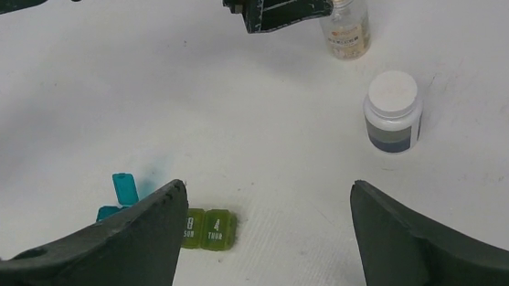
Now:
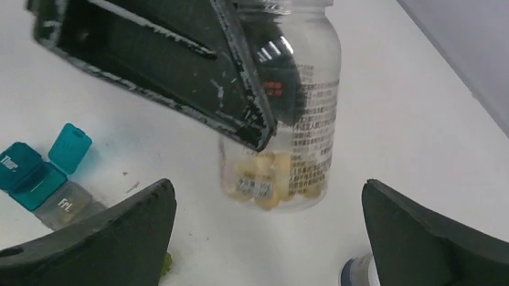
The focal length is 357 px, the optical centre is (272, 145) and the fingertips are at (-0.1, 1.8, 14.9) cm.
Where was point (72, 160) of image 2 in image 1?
[131, 195]
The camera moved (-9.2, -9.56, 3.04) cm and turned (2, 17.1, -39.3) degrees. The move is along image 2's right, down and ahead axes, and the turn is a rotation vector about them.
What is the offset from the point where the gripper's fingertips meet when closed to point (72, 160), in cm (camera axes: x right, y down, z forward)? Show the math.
Match in image 1: (131, 195)
Lens distortion: small
Without the rotation = (131, 195) rotated by (-2, -17.1, 39.3) degrees = (-9, 57)
Shift in y = 57 - 160 = -103 px
Pixels from centre = 57 - 145 = -88 px
Depth = (focal length * move down - pixels from centre * move ahead) / shift = (357 * (-9.56) - (-88) * 3.04) / (-103) = (-3412.92 - (-267.52)) / (-103) = -3145.4 / (-103) = 30.5 cm
Right of the camera ≈ -17.3 cm
Down from the camera ≈ 1.3 cm
Offset = (right, down, depth) - fingertips = (-17.3, 1.3, 30.5) - (-0.1, 1.8, 14.9) = (-17.2, -0.5, 15.6) cm
Between the fingers? no
